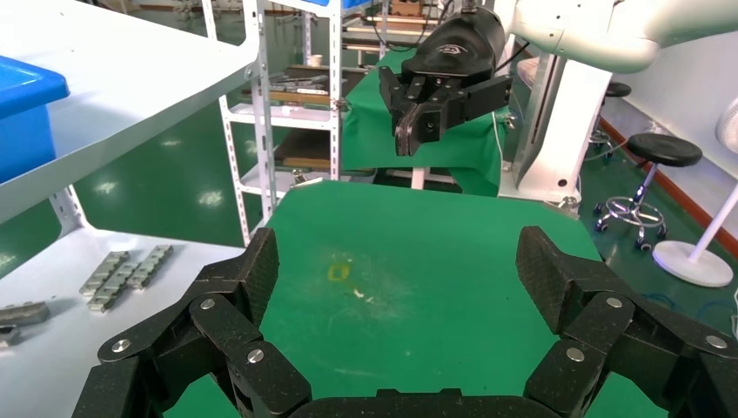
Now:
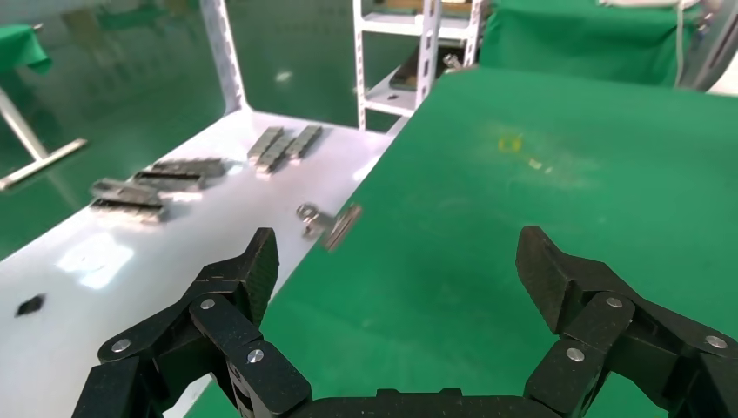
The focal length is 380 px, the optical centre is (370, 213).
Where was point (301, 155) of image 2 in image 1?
[145, 284]
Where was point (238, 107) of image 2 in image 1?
[78, 226]
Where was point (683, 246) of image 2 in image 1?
[470, 370]
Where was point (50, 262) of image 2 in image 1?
out of view
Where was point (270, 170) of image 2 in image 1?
[107, 307]
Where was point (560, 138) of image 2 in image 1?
[385, 260]
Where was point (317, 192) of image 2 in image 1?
hidden
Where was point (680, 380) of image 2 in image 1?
on the gripper
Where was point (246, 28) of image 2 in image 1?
hidden
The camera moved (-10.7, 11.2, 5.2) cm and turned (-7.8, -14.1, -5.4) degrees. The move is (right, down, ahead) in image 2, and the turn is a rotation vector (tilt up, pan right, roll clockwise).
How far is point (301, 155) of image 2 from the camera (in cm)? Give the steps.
Match in image 1: (145, 284)
Lens distortion: small
With the camera's turn undone = (145, 284) rotated by (7.8, 14.1, 5.4) degrees = (256, 212)
Shift in y = 212 - 155 = 57 px
Pixels from centre = 212 - 213 = -1 px
Depth = (focal length * move down - pixels from centre * move ahead) / shift = (380 * 11.2 - (-1) * 5.2) / 57 = (4256 - (-5.2)) / 57 = 4261.2 / 57 = 74.8 cm
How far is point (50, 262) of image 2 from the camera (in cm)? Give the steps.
Match in image 1: out of view, so can't triangulate
Depth by eye ≈ 54.5 cm
